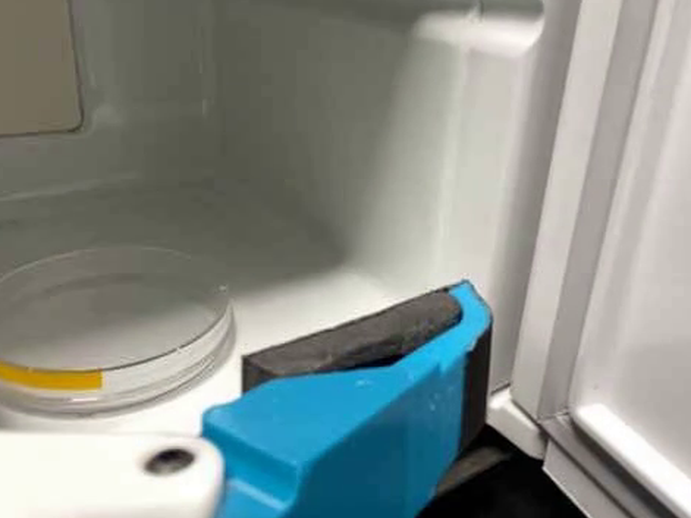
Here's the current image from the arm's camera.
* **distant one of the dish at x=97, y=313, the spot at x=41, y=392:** the dish at x=97, y=313
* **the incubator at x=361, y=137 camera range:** 33 cm
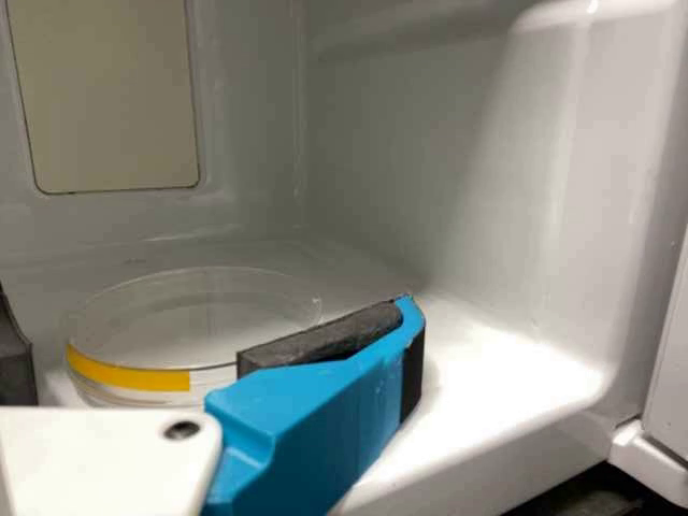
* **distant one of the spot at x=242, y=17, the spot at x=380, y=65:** the spot at x=242, y=17
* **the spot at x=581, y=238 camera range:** 18 cm
